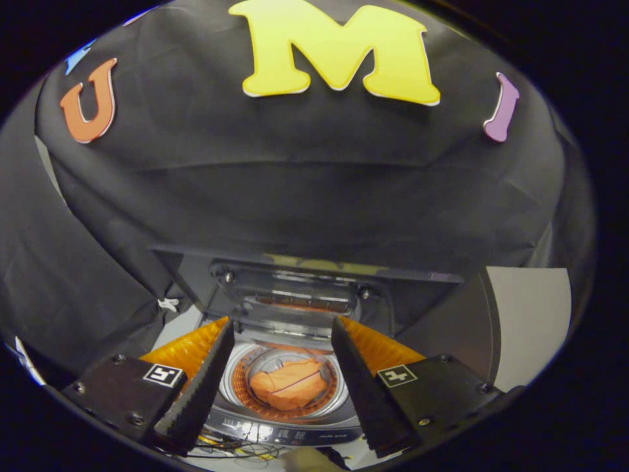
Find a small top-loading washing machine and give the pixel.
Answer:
(281,429)

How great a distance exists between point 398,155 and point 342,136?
0.13m

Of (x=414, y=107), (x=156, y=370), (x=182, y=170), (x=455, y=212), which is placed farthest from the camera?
(x=455, y=212)

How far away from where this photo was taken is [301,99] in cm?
30.6

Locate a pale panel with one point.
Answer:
[523, 321]

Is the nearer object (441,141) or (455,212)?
(441,141)

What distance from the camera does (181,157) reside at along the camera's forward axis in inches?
15.01

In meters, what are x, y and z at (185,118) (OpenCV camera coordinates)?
(-0.249, -0.278, 0.302)

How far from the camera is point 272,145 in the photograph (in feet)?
1.26

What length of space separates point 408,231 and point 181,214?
2.155ft

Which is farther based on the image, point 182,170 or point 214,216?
point 214,216

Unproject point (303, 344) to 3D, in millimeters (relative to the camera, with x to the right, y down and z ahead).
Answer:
(-12, 205, 306)

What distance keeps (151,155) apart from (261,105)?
0.991 ft

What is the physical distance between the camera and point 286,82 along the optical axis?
0.27m

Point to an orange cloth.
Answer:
(288, 385)

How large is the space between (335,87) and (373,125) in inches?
4.46

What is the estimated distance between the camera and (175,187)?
1.471 feet

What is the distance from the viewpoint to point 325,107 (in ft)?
1.05

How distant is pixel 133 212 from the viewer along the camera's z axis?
0.49m

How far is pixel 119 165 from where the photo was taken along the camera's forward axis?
0.35 m
